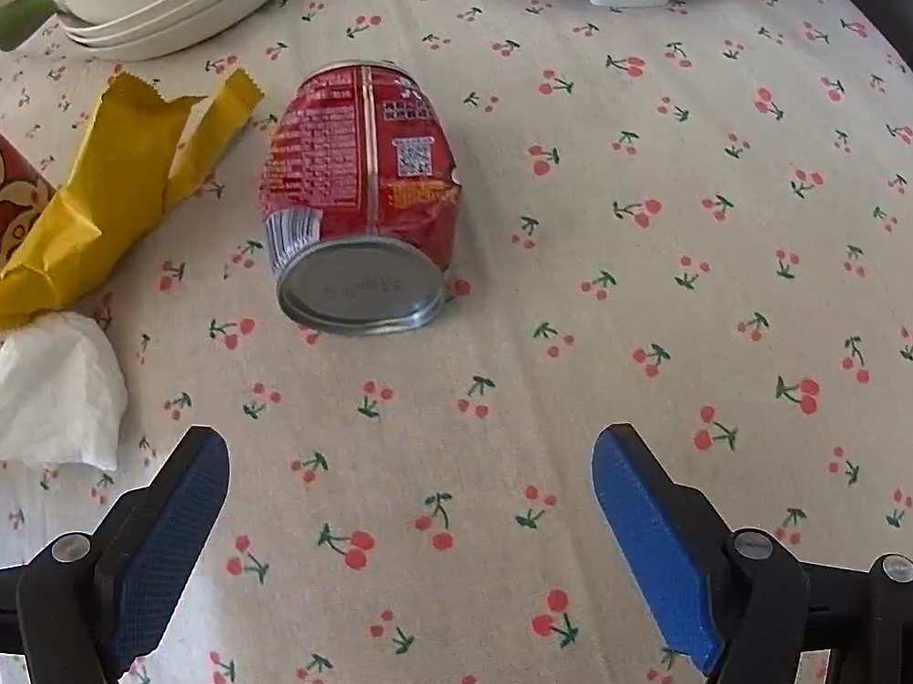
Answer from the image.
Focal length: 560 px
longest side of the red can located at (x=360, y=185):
91 mm.
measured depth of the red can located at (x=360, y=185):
175 mm.
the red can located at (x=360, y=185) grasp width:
64 mm.
